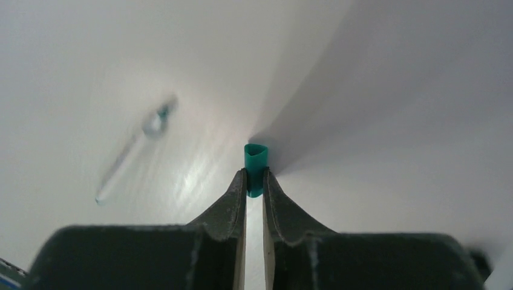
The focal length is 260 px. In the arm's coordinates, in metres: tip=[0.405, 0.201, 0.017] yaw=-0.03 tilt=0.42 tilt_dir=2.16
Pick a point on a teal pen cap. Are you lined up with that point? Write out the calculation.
Teal pen cap: pixel (255, 160)
Spot straight below the gripper: (258, 169)
Offset right in the image ~ 0.001 m
Offset up in the image ~ 0.014 m
Image right, in the arm's axes = (cos(yaw), sin(yaw)) = (cos(-0.03), sin(-0.03)) = (1.000, -0.030)
Image up, in the arm's axes = (-sin(yaw), cos(yaw)) = (0.030, 1.000)
Move = offset right * image right + offset up * image up = 0.001 * (1.000, -0.030) + 0.014 * (0.030, 1.000) = (0.001, 0.014) m
Goal = tip + move = (0.405, 0.201) + (0.001, 0.014) = (0.406, 0.215) m
Distance to move = sqrt(0.001**2 + 0.014**2) = 0.014 m
Lined up (within 0.02 m)? 0.014 < 0.02, so yes
